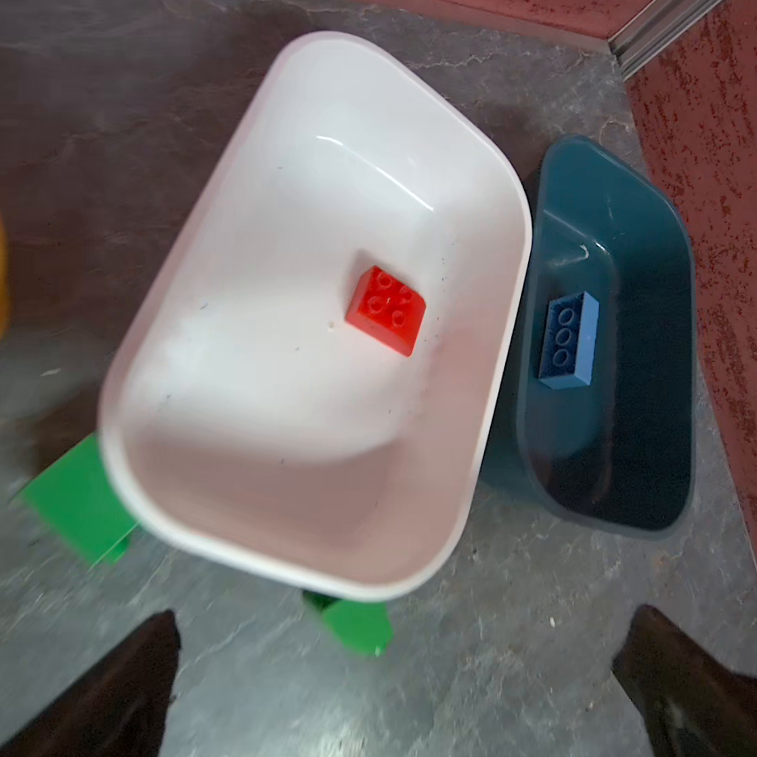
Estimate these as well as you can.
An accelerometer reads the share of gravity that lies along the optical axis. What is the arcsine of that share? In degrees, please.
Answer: 63
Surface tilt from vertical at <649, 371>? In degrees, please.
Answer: 5
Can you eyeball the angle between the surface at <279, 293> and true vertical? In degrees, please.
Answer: 89
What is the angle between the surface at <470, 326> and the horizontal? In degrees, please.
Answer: 81
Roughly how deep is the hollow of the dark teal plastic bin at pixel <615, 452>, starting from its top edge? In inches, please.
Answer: 2.5
